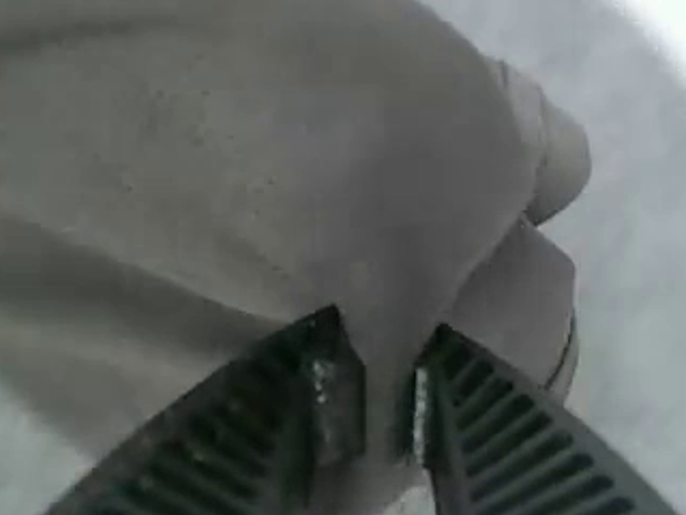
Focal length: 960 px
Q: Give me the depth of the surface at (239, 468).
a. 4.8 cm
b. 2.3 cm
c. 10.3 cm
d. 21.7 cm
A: c
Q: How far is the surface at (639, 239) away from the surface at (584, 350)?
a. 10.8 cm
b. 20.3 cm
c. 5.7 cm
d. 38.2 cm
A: c
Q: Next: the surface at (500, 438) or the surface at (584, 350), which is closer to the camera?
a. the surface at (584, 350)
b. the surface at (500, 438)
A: b
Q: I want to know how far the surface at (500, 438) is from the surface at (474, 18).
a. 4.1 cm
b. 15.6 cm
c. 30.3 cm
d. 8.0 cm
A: c
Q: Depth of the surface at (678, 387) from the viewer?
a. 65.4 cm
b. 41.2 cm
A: b
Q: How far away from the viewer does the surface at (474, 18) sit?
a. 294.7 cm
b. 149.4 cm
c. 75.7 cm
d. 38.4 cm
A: d
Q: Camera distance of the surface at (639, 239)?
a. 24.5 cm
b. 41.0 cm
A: b
